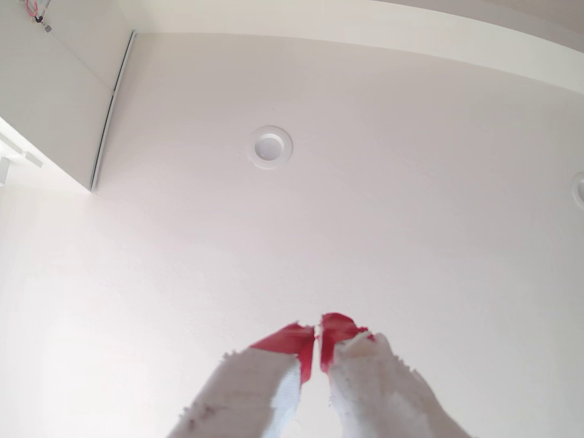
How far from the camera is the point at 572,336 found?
1.830ft

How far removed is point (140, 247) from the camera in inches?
24.65

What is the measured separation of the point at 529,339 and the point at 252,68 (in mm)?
524

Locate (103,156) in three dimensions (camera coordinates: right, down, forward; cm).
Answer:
(-26.4, -8.9, 65.7)

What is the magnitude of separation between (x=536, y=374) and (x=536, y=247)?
0.170 meters

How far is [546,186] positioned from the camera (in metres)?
0.603

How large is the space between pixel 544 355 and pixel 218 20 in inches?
25.24

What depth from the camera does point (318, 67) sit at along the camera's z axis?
0.658 metres

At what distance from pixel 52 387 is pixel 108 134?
0.375 metres

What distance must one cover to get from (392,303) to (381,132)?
0.218m

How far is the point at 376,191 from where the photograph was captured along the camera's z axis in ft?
2.022

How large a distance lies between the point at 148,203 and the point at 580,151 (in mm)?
621

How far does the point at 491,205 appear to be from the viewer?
603 millimetres

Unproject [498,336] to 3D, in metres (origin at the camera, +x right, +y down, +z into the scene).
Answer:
(0.262, 0.147, 0.567)

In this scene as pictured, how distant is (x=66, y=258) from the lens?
634 mm

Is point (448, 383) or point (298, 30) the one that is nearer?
point (448, 383)

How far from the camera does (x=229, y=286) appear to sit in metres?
0.606

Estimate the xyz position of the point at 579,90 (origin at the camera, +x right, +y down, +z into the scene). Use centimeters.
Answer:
(45.2, -20.3, 62.7)

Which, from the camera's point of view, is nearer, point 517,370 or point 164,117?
point 517,370

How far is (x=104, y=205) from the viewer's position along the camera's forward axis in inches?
25.29
